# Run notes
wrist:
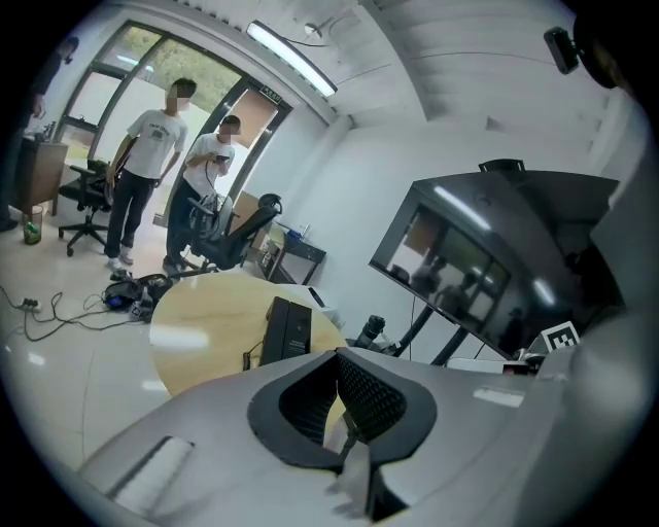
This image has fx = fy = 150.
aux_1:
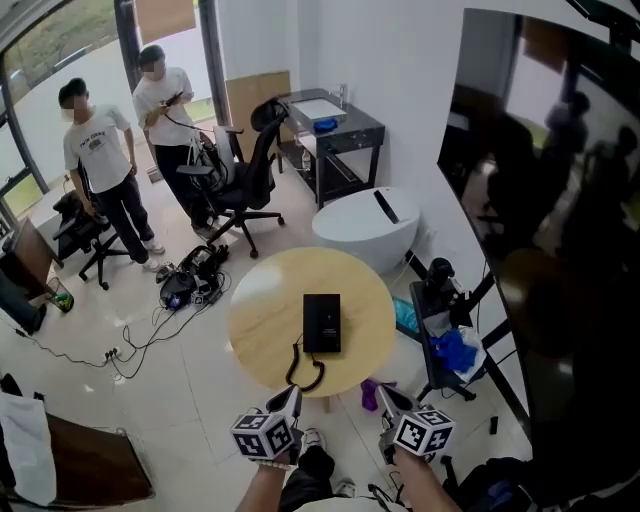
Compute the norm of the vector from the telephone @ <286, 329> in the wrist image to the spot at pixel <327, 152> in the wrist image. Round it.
2.3 m

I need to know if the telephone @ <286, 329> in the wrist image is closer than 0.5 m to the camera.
Yep

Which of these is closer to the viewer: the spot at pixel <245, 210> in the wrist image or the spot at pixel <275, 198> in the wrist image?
The spot at pixel <275, 198> in the wrist image

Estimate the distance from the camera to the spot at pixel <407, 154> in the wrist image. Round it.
1.2 m

